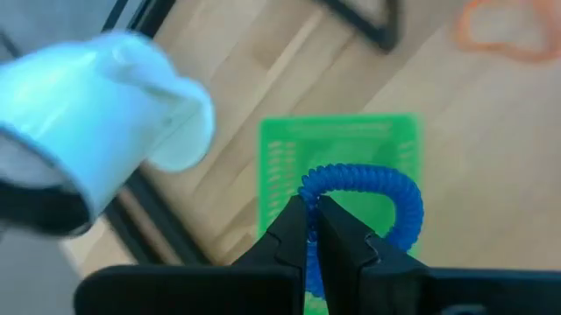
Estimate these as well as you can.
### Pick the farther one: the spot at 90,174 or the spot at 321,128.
the spot at 321,128

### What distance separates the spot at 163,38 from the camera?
0.322 meters

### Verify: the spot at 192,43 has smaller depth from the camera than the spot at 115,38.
nope

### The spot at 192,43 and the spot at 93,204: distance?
0.206 meters

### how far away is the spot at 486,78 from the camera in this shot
0.210 meters

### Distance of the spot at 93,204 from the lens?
0.172 meters

